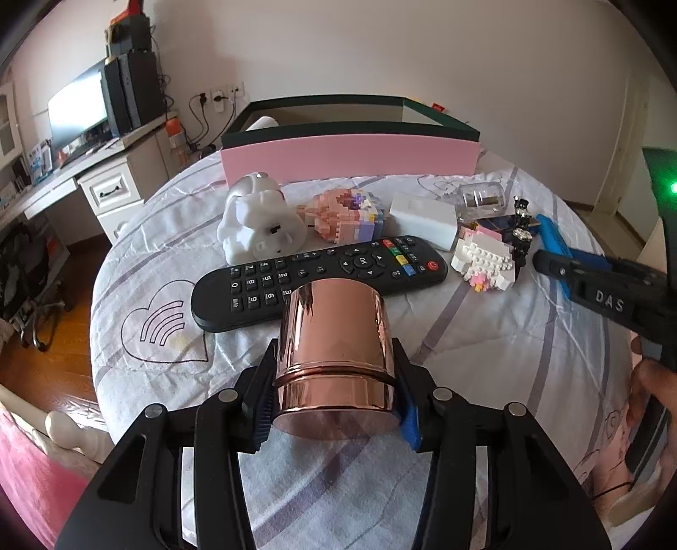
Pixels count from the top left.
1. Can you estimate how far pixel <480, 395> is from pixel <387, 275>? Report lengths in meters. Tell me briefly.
Pixel <387, 275> and pixel <480, 395> sit about 0.079m from each other.
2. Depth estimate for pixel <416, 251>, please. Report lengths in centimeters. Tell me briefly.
Pixel <416, 251> lies at roughly 15.4cm from the camera.
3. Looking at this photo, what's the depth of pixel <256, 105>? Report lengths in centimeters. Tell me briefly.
The distance from the camera to pixel <256, 105> is 35.1cm.
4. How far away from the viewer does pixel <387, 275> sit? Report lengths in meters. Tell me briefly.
Pixel <387, 275> appears at a camera distance of 0.138m.
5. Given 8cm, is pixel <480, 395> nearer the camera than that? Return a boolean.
false
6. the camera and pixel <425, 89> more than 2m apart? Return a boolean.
false
